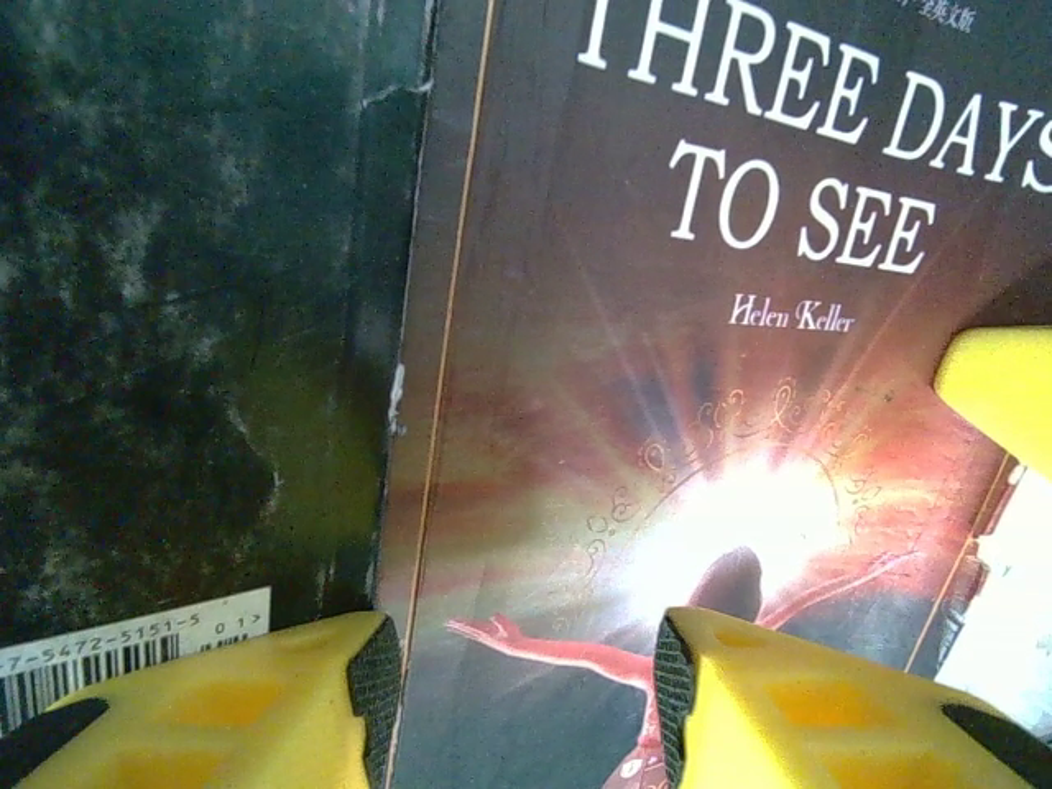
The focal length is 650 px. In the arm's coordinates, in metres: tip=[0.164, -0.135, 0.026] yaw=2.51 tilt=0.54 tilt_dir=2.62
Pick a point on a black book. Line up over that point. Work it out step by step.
Black book: pixel (183, 329)
Where the gripper would land: (501, 612)
Offset right in the picture ≈ -0.034 m
Offset up in the picture ≈ 0.050 m
Picture right, in the arm's axes = (cos(yaw), sin(yaw)) = (cos(2.51), sin(2.51)) = (-0.807, 0.590)
Picture up, in the arm's axes = (-sin(yaw), cos(yaw)) = (-0.590, -0.807)
Move = offset right * picture right + offset up * picture up = -0.034 * (-0.807, 0.590) + 0.050 * (-0.590, -0.807) = (-0.002, -0.060) m
New position = tip + move = (0.164, -0.135) + (-0.002, -0.060) = (0.162, -0.195) m
Distance to move = sqrt((-0.002)^2 + (-0.060)^2) = 0.060 m
Lined up before moving (within 0.02 m)? 0.060 >= 0.02, so no
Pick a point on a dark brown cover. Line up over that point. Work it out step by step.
Dark brown cover: pixel (707, 411)
Where the gripper would land: (501, 612)
Offset right in the picture ≈ 0.038 m
Offset up in the picture ≈ 0.026 m
Picture right, in the arm's axes = (cos(yaw), sin(yaw)) = (cos(2.51), sin(2.51)) = (-0.807, 0.590)
Picture up, in the arm's axes = (-sin(yaw), cos(yaw)) = (-0.590, -0.807)
Move = offset right * picture right + offset up * picture up = 0.038 * (-0.807, 0.590) + 0.026 * (-0.590, -0.807) = (-0.046, 0.001) m
New position = tip + move = (0.164, -0.135) + (-0.046, 0.001) = (0.118, -0.134) m
Distance to move = sqrt((-0.046)^2 + 0.001^2) = 0.046 m
Lined up before moving (within 0.02 m)? 0.046 >= 0.02, so no
